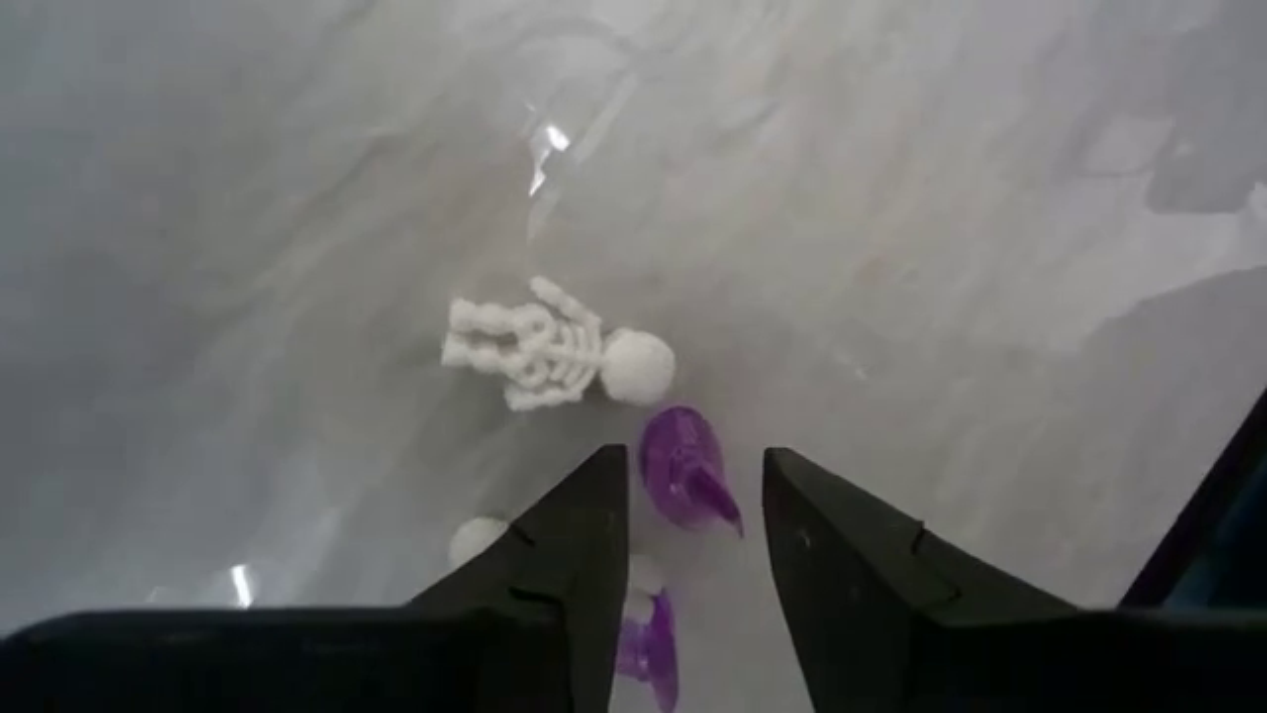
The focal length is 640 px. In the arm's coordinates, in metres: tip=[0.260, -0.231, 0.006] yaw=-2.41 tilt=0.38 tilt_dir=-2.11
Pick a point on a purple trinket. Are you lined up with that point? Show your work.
Purple trinket: pixel (682, 466)
Where the gripper would land: (698, 474)
Offset right in the picture ≈ -0.004 m
Offset up in the picture ≈ 0.002 m
Picture right, in the arm's axes = (cos(yaw), sin(yaw)) = (cos(-2.41), sin(-2.41)) = (-0.744, -0.668)
Picture up, in the arm's axes = (-sin(yaw), cos(yaw)) = (0.668, -0.744)
Move = offset right × picture right + offset up × picture up = -0.004 × (-0.744, -0.668) + 0.002 × (0.668, -0.744) = (0.004, 0.001) m
Goal = tip + move = (0.260, -0.231) + (0.004, 0.001) = (0.264, -0.230) m
Distance to move = √(0.004² + 0.001²) = 0.004 m
Lined up (within 0.02 m)? 0.004 < 0.02, so yes
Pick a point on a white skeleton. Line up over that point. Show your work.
White skeleton: pixel (555, 355)
Where the gripper would land: (698, 474)
Offset right in the picture ≈ -0.025 m
Offset up in the picture ≈ 0.023 m
Picture right, in the arm's axes = (cos(yaw), sin(yaw)) = (cos(-2.41), sin(-2.41)) = (-0.744, -0.668)
Picture up, in the arm's axes = (-sin(yaw), cos(yaw)) = (0.668, -0.744)
Move = offset right × picture right + offset up × picture up = -0.025 × (-0.744, -0.668) + 0.023 × (0.668, -0.744) = (0.034, 0.000) m
Goal = tip + move = (0.260, -0.231) + (0.034, 0.000) = (0.294, -0.231) m
Distance to move = √(0.034² + 0.000²) = 0.034 m
Lined up already (within 0.02 m)? 0.034 ≥ 0.02, so no
